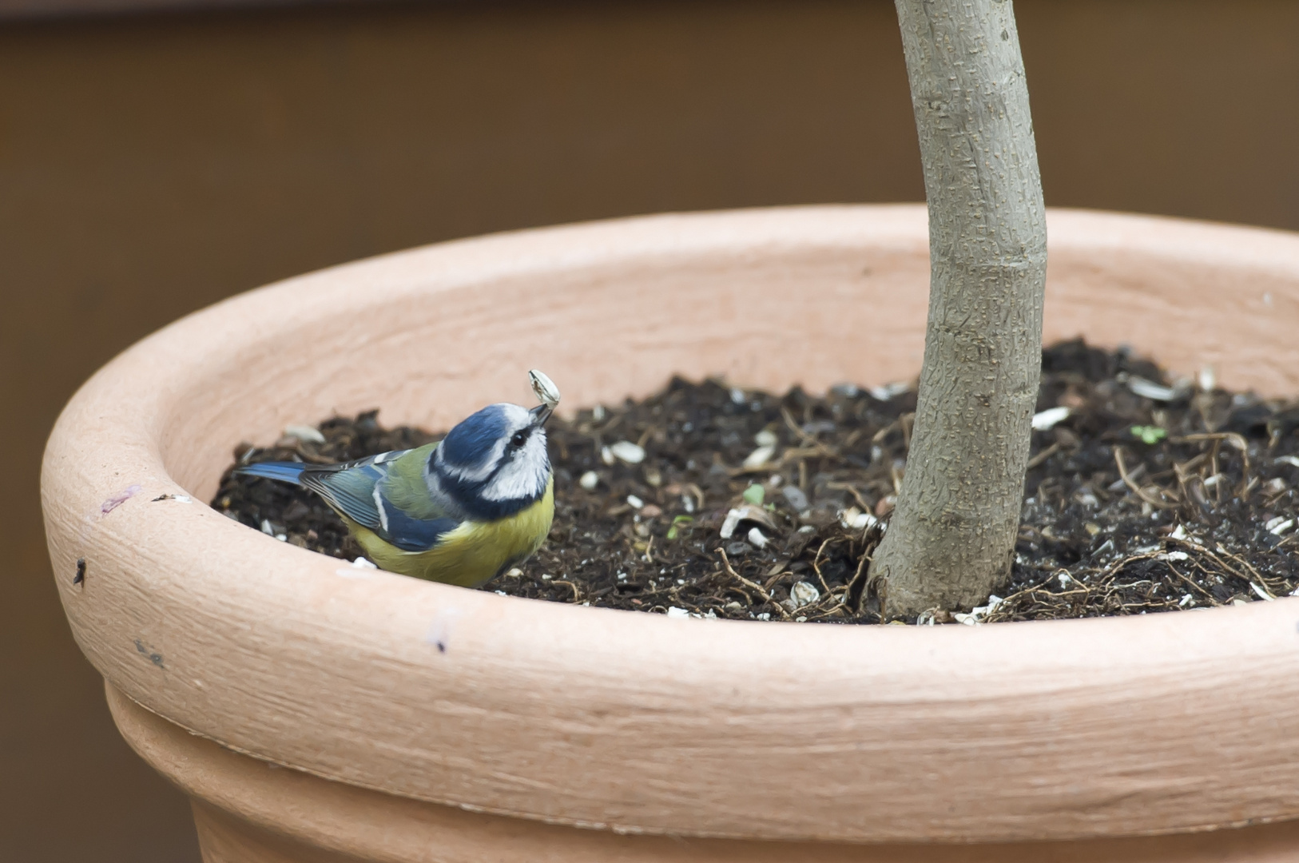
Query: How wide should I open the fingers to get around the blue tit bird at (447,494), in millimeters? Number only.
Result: 48
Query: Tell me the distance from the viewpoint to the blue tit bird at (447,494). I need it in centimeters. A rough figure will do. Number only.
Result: 61
